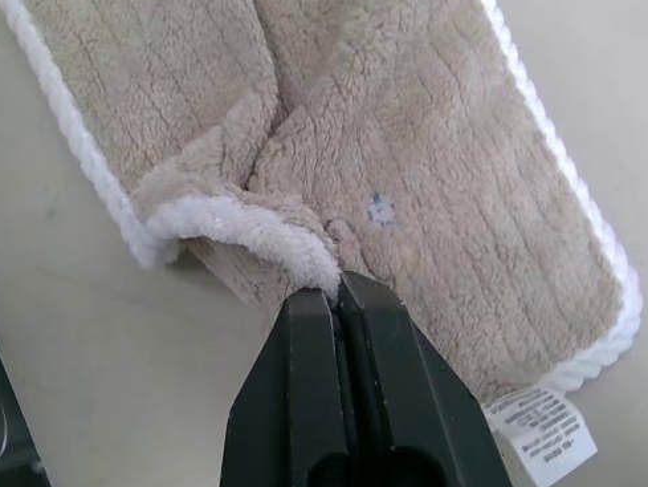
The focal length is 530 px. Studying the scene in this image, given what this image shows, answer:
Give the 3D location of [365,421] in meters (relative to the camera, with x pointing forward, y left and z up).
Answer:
(0.063, -0.005, -0.021)

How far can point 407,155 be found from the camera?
0.136 m

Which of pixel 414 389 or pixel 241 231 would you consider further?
pixel 241 231

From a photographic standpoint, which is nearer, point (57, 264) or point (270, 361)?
point (270, 361)

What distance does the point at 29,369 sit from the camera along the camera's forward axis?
0.153m

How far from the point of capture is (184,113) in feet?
0.481

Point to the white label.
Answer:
(542, 430)

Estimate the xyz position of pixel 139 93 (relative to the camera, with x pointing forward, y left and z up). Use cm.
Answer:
(15.4, 5.5, 4.5)

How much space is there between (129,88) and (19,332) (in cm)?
8.3

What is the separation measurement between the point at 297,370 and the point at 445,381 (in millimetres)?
19

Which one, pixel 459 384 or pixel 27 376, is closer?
pixel 459 384

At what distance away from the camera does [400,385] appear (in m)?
0.063

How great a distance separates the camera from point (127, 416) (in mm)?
153

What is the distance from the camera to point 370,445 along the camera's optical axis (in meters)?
0.060

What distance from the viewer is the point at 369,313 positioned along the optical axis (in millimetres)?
75

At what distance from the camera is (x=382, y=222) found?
0.129 meters
